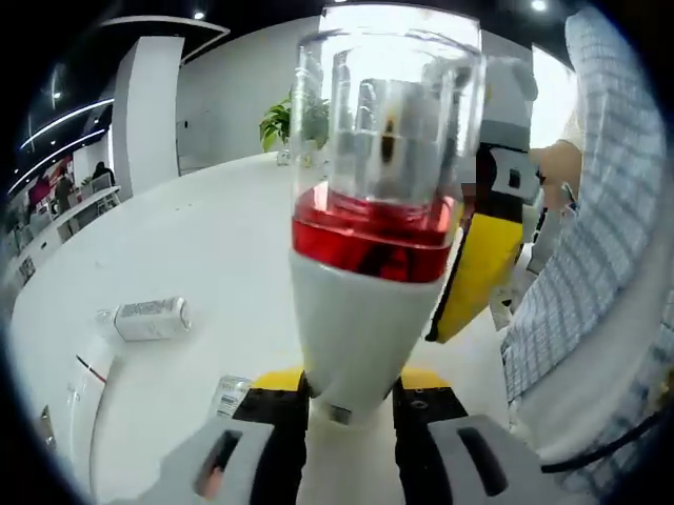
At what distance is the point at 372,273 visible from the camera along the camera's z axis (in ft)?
0.16

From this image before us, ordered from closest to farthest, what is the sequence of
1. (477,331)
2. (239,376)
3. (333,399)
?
(333,399) → (239,376) → (477,331)

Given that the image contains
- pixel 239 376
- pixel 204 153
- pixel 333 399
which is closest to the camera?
pixel 333 399

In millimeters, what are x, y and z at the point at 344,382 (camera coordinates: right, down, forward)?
(-1, 40, 68)

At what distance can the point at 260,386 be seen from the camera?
0.08 m

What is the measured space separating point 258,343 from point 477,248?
160 millimetres

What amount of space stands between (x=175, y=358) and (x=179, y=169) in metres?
3.51

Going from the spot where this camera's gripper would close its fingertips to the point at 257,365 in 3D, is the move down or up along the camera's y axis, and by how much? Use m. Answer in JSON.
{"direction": "down", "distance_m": 0.023}

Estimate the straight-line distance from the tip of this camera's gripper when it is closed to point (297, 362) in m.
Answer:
0.05

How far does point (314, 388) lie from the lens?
0.08 m

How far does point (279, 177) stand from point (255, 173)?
0.502 ft

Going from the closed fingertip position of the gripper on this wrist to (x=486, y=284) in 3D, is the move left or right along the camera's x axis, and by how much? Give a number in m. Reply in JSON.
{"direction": "right", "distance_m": 0.045}

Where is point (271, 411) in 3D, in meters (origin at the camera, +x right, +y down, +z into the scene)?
(-0.028, 0.054, 0.065)

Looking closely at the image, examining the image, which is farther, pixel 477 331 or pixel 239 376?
pixel 477 331

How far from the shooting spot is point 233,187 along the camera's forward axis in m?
0.54

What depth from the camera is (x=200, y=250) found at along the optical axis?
0.851 ft

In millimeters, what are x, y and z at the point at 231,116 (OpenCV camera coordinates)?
(-1417, -1818, 1979)

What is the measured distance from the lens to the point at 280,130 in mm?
826

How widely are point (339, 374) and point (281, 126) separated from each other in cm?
102.0

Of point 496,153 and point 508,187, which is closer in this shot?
point 508,187

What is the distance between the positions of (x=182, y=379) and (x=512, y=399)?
0.826 feet

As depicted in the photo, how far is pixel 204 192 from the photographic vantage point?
51.8 centimetres

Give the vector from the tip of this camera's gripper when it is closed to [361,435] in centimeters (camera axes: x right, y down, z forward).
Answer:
(1.1, 5.2, -1.9)

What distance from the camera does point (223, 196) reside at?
1.554ft

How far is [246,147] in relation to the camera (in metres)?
2.19

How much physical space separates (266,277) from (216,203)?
32.6cm

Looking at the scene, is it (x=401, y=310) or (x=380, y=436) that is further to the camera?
(x=380, y=436)
